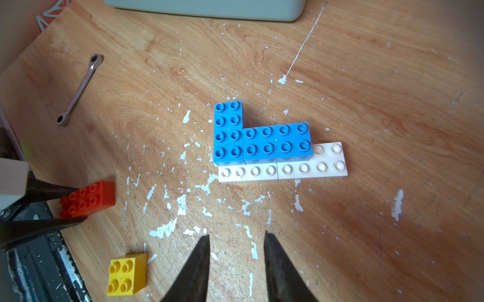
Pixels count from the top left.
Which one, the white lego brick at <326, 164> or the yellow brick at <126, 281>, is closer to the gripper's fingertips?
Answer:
The white lego brick.
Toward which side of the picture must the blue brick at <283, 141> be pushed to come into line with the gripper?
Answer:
Left.
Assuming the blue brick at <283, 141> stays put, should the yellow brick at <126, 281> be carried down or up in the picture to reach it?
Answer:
Up.
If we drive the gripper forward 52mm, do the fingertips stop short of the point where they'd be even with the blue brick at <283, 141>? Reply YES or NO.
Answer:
YES.
